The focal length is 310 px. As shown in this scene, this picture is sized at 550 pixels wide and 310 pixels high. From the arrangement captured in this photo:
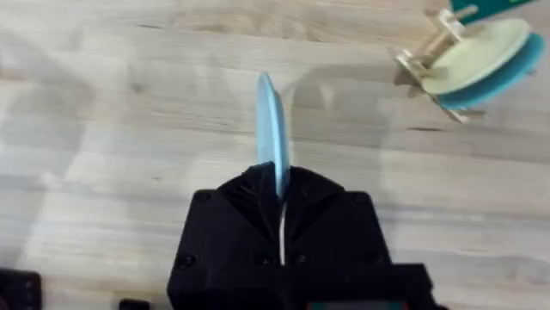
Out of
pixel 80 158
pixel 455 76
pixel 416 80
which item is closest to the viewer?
pixel 455 76

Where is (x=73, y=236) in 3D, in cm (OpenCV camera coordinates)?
(-31.3, 13.1, 47.9)

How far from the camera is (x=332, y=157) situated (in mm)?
446

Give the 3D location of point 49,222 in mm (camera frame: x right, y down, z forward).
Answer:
(-348, 109, 477)

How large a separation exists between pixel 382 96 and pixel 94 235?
472mm

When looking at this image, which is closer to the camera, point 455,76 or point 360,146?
point 455,76

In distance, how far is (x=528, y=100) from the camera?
1.391ft

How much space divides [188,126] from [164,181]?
0.294ft

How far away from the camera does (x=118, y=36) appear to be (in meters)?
0.43

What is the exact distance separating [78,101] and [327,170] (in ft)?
1.21

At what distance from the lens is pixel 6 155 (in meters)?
0.46

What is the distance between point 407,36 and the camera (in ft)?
1.37

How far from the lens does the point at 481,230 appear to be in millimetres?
455

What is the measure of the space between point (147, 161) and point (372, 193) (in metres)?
0.33

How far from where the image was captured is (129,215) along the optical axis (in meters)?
0.47

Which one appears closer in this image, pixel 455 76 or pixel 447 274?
pixel 455 76

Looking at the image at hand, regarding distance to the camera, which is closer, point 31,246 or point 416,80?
point 416,80

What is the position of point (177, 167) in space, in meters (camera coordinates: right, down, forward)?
(-0.147, 0.025, 0.456)

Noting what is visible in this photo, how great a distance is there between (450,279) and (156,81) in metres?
0.52

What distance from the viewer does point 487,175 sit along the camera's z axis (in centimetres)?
44.2

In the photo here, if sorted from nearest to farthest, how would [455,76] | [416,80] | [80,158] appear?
[455,76] < [416,80] < [80,158]

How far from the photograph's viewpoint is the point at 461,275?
467 millimetres

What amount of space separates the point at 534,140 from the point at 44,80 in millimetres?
689
